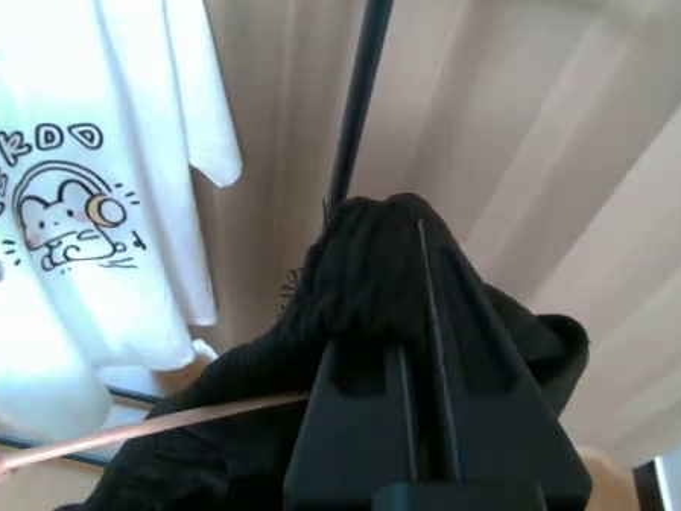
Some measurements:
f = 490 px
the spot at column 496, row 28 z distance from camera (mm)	555
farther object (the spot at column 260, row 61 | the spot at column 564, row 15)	spot at column 260, row 61
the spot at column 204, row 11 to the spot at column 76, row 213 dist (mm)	299
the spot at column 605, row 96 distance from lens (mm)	573
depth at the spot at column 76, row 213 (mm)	650
